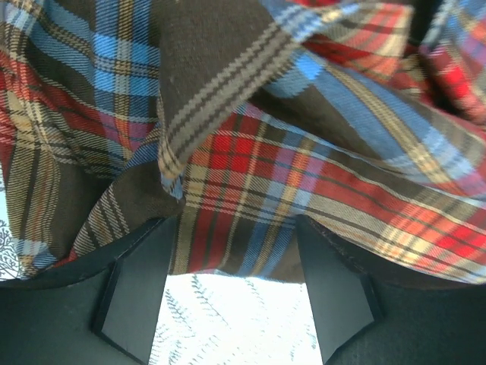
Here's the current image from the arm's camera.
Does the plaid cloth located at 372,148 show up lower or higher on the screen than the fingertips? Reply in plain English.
In the camera image, the plaid cloth located at 372,148 appears higher than the fingertips.
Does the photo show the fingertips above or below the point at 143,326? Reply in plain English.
In the photo, the fingertips are above the point at 143,326.
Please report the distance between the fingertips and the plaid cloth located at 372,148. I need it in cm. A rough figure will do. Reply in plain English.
Straight-line range from the fingertips to the plaid cloth located at 372,148: 7 centimetres.
